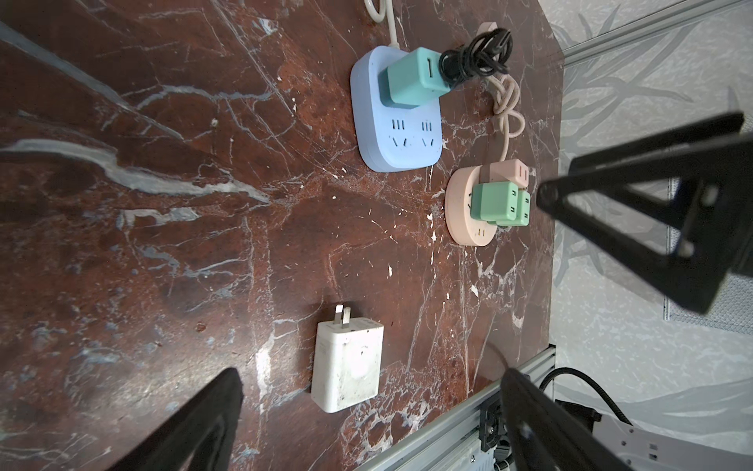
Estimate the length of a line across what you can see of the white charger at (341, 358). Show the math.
True size ≈ 5.7 cm
Endpoints: (314, 356), (380, 363)
Size in the image = √((380 - 314)² + (363 - 356)²) = 66 px
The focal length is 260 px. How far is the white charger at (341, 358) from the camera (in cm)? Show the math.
Depth = focal length · true size / size in the image = 260 · 5.7 / 66 = 22.5 cm
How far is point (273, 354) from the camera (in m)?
0.200
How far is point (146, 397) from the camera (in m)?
0.151
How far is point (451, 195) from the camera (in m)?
0.334
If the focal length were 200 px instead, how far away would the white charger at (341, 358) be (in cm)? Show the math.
Depth = focal length · true size / size in the image = 200 · 5.7 / 66 = 17.3 cm
